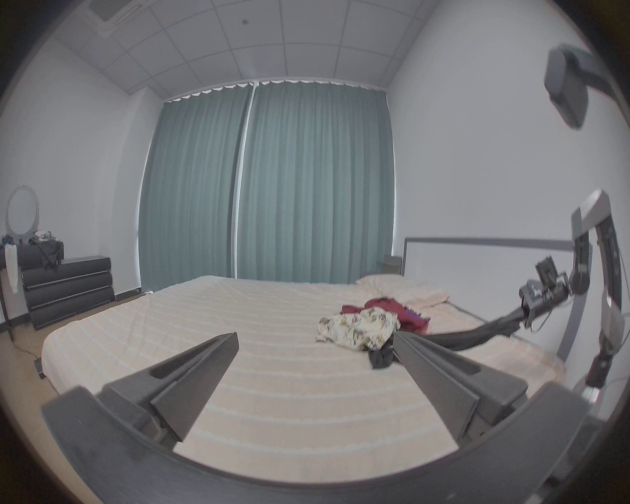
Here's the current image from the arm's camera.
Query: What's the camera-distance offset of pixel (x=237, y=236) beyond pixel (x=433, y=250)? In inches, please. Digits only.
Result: 25.0
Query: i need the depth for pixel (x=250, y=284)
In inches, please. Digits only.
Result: 53.7
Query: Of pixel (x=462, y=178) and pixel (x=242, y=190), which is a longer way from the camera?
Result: pixel (x=242, y=190)
